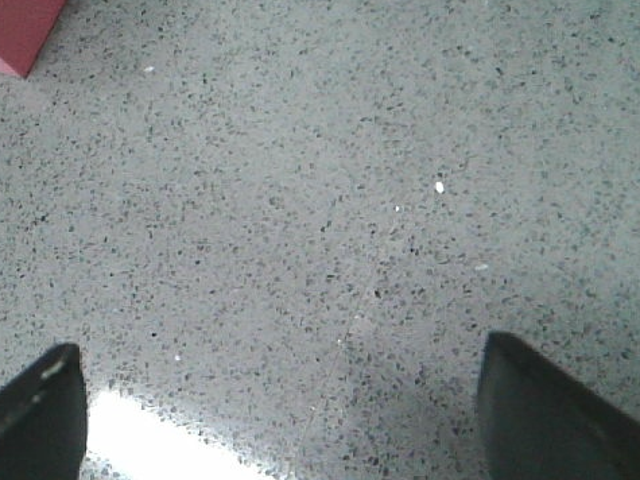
Query: From this vantage point, how far off is the spot at <633, 86>? Round it. Answer in a sentence.
Result: It's 0.30 meters away.
Query: In the actual world, the spot at <526, 142> is how far from the spot at <198, 140>? Round it. Tell me briefly.
Result: Just about 0.15 meters.
Query: What's the extra depth of the spot at <301, 4> beyond the spot at <418, 275>? Round it. Tell me briefly.
Result: 0.05 meters more distance.
Query: Who is nearer to the camera, the spot at <322, 410> or the spot at <198, 140>? Answer in a sentence.
Result: The spot at <322, 410> is closer to the camera.
Query: In the actual world, the spot at <301, 4> is how far from the spot at <633, 86>? Round it. Tell me briefly.
Result: Somewhere around 0.16 meters.
Query: What depth does the camera see the spot at <526, 142> at? Round it. Tell me briefly.
Result: Depth: 0.30 meters.
Query: What is the depth value of the spot at <415, 130>? Round it. Answer in a sentence.
Result: The depth is 0.31 meters.
